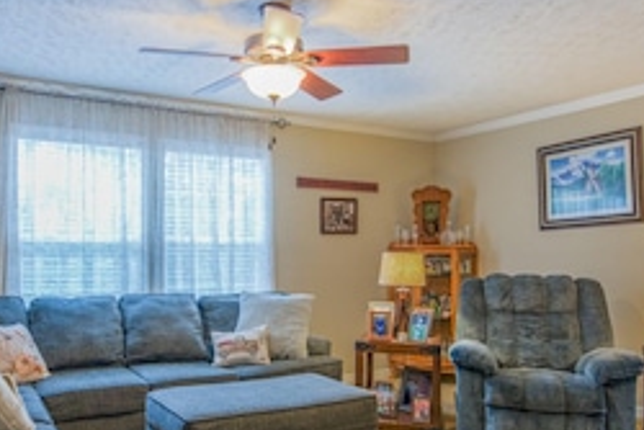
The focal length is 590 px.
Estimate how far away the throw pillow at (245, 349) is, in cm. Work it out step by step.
Opposite edges: (213, 346), (269, 346)
True span ≈ 38.5 cm
Span in pixels = 269 - 213 = 56 px
Distance from the camera = focal length · true span / span in pixels = 590 · 38.5 / 56 = 405.6 cm
